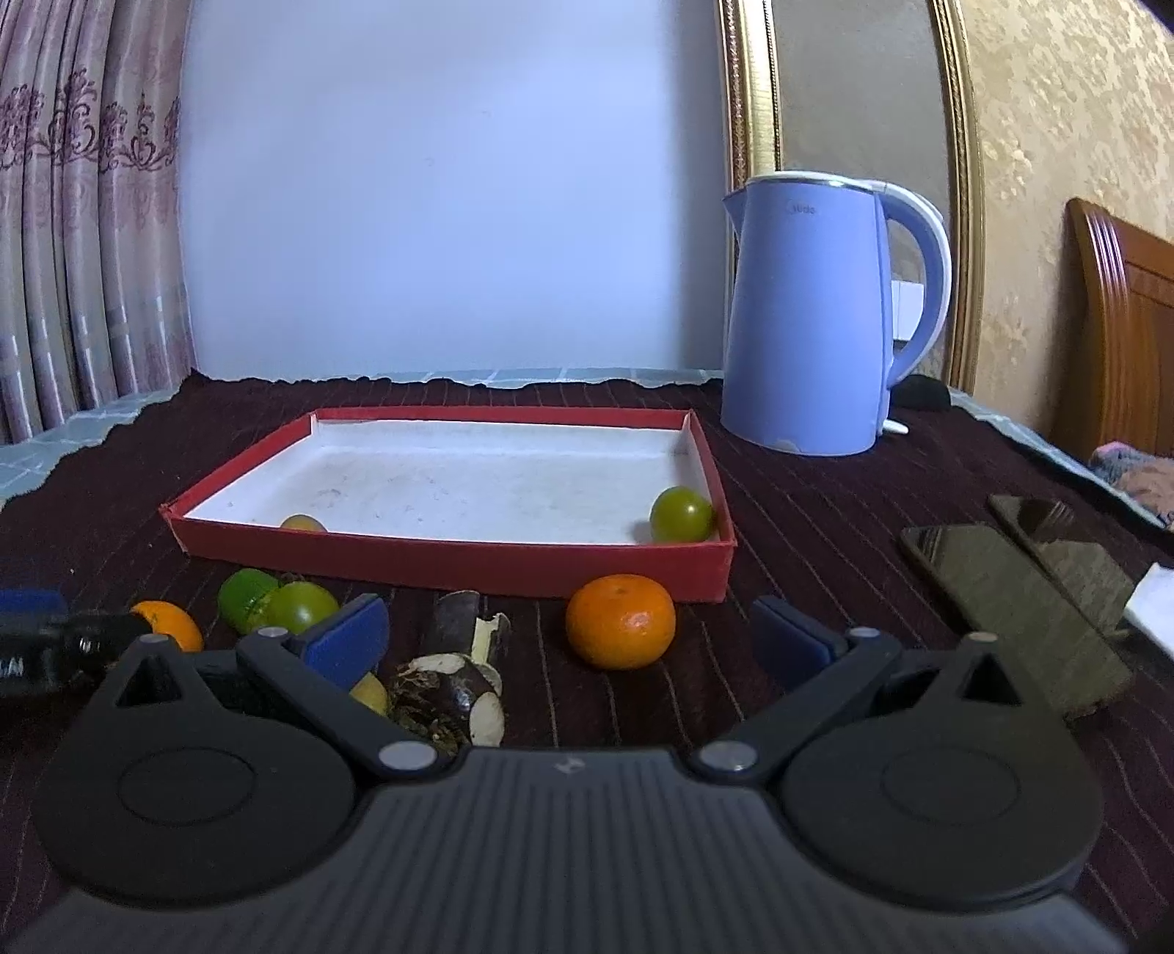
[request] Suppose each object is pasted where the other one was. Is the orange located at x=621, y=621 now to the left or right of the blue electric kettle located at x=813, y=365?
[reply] Right.
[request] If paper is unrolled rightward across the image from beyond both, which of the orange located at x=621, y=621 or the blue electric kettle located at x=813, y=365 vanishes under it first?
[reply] The orange.
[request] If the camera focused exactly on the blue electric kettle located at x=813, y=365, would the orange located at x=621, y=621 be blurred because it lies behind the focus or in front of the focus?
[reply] In front of the focus.
